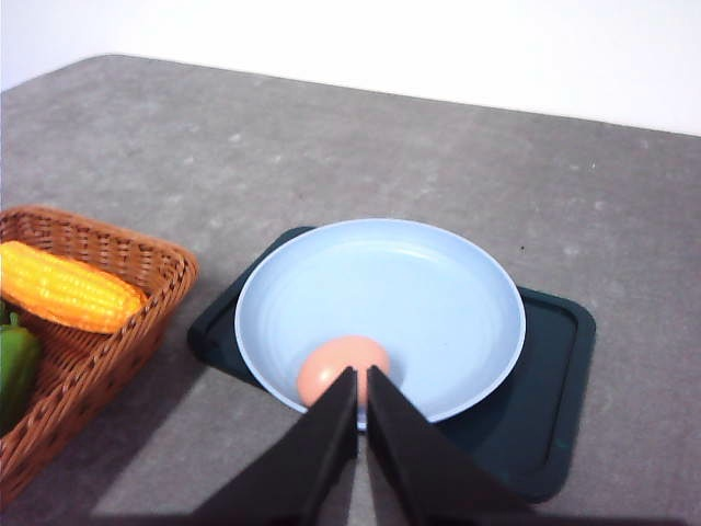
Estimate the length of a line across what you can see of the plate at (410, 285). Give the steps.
Actual size ≈ 19.5 cm
Edge pixels: (236, 307), (525, 328)
Size in pixels = √((525 - 236)² + (328 - 307)²) = 290 px
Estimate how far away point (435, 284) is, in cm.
39.0
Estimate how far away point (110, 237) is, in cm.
37.1
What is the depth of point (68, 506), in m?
0.28
